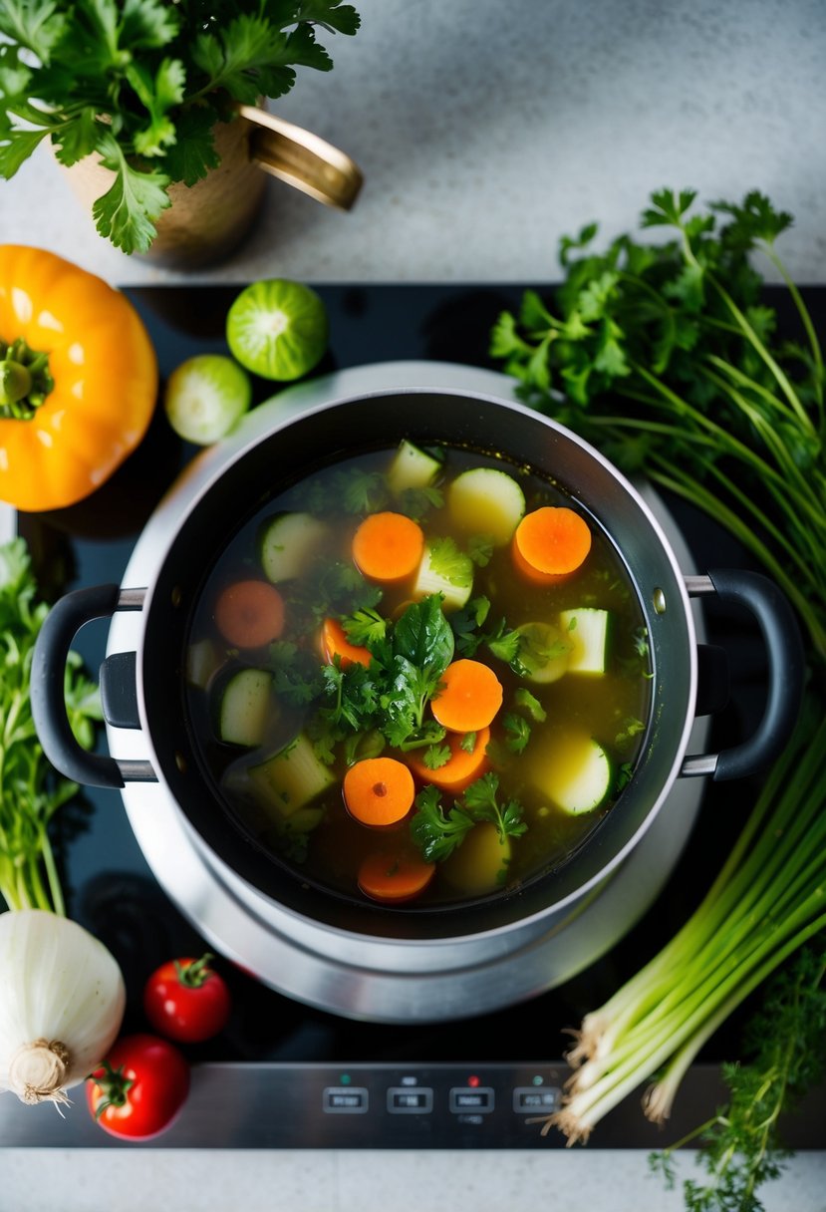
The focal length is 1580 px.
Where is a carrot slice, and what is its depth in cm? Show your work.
Pixel: (454, 763)
Opposite edges: (416, 777), (486, 751)
Apparent size = sqrt((486 - 416)**2 + (777 - 751)**2) = 75 px
True size ~ 3.2 cm
Depth = focal length * true size / apparent size = 1580 * 3.2 / 75 = 67.4 cm
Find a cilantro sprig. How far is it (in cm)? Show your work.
Pixel: (391, 677)
Opposite edges: (344, 739), (434, 594)
Apparent size = sqrt((434 - 344)**2 + (739 - 594)**2) = 171 px
True size ~ 7.3 cm
Depth = focal length * true size / apparent size = 1580 * 7.3 / 171 = 67.5 cm
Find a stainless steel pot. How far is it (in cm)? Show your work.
Pixel: (275, 896)
Opposite edges: (57, 611), (692, 811)
Apparent size = sqrt((692 - 57)**2 + (811 - 611)**2) = 666 px
True size ~ 28.5 cm
Depth = focal length * true size / apparent size = 1580 * 28.5 / 666 = 67.6 cm
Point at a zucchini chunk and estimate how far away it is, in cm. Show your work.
Pixel: (291, 778)
Opposite edges: (260, 800), (319, 758)
Apparent size = sqrt((319 - 260)**2 + (800 - 758)**2) = 72 px
True size ~ 3.1 cm
Depth = focal length * true size / apparent size = 1580 * 3.1 / 72 = 68.0 cm
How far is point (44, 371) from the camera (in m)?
0.691
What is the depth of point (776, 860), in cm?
69.1
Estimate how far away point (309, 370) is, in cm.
74.4
